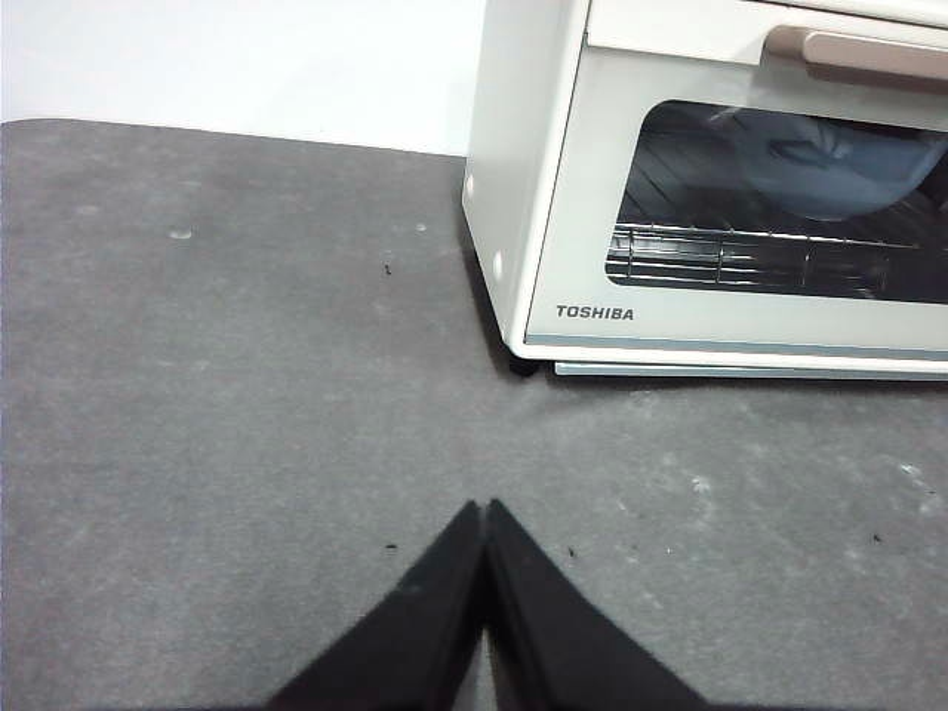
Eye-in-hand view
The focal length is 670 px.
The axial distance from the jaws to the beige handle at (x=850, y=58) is 17.2 cm.
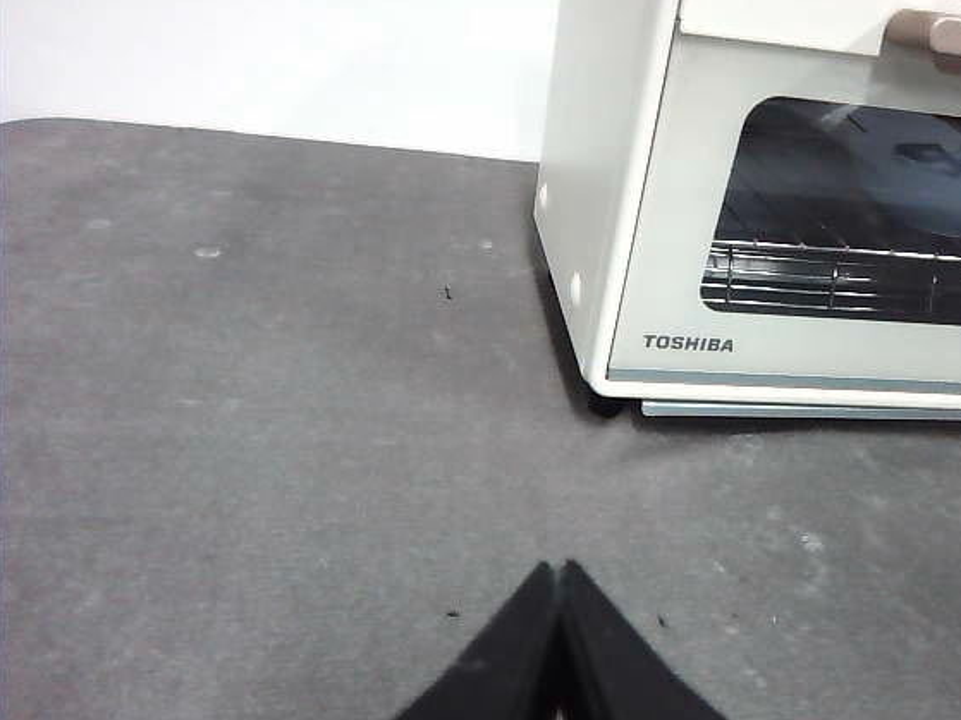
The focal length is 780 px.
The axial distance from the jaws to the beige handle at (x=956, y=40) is 17.0 cm.
